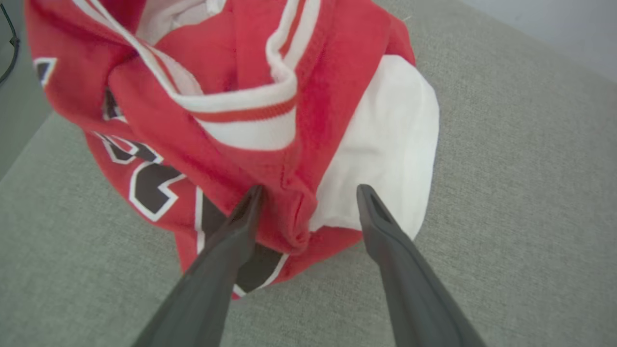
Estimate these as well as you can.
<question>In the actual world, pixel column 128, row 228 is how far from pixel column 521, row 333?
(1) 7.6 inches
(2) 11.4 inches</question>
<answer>1</answer>
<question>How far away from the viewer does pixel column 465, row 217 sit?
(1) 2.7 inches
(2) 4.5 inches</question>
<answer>2</answer>
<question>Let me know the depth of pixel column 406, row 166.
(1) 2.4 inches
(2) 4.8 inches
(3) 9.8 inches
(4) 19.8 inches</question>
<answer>2</answer>
